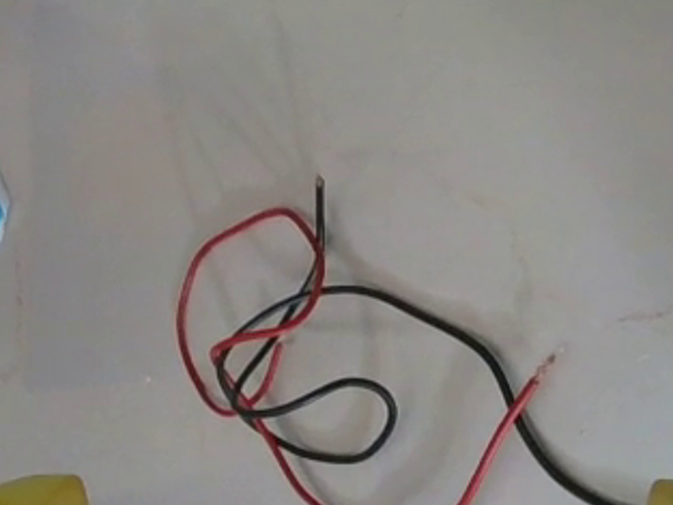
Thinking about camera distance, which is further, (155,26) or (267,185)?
(155,26)

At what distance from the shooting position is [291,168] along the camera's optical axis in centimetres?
35.4

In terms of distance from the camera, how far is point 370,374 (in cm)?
32.0

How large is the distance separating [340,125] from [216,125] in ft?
0.28

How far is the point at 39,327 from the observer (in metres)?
0.53

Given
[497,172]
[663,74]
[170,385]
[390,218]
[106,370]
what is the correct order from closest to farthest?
[663,74] → [497,172] → [390,218] → [170,385] → [106,370]

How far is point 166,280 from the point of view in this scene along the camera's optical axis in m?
0.42

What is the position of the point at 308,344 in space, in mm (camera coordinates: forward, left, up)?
(346, 11, -37)

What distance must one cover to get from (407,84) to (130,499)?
0.903 ft

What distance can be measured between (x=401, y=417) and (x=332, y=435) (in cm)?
3.9

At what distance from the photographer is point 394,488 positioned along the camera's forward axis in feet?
1.03

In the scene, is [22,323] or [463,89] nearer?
[463,89]

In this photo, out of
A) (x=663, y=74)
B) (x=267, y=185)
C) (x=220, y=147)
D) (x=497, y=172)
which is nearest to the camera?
(x=663, y=74)

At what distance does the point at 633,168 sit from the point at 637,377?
2.37 inches

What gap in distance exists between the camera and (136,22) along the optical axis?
445mm

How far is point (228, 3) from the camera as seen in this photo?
385mm

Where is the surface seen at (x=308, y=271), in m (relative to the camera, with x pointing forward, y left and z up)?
(0.346, 0.011, -0.008)

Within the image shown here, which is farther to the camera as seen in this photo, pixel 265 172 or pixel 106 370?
pixel 106 370

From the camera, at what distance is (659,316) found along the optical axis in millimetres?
237

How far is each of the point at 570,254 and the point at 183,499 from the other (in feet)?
0.80

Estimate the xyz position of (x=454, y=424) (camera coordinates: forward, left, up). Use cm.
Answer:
(29.1, -4.1, -5.9)

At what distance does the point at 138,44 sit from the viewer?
0.44 m

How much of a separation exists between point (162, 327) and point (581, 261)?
239 mm
